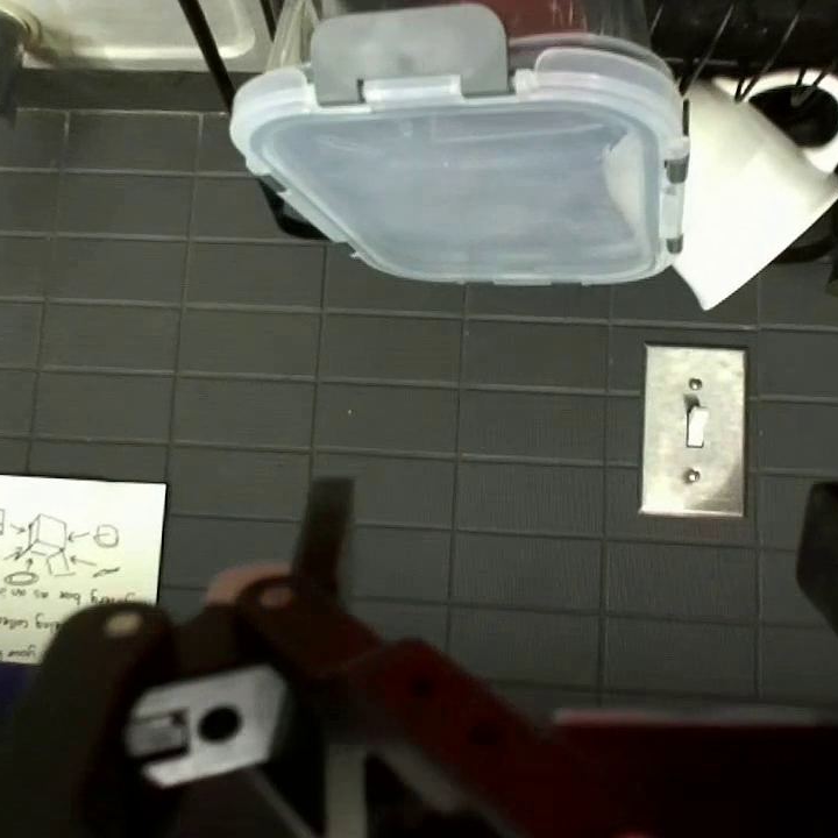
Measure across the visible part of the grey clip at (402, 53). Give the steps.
Physical span ≈ 5.8 cm
Edges: (311, 59), (506, 47)
Span in pixels = sqrt((506 - 311)^2 + (59 - 47)^2) = 195 px
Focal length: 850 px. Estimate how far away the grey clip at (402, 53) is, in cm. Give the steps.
Distance = focal length * physical span / span in pixels = 850 * 5.8 / 195 = 25.3 cm
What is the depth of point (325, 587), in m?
0.12
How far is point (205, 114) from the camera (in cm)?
60.4
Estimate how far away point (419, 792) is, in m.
0.08
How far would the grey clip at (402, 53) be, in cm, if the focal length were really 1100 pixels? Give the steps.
Distance = focal length * physical span / span in pixels = 1100 * 5.8 / 195 = 32.7 cm
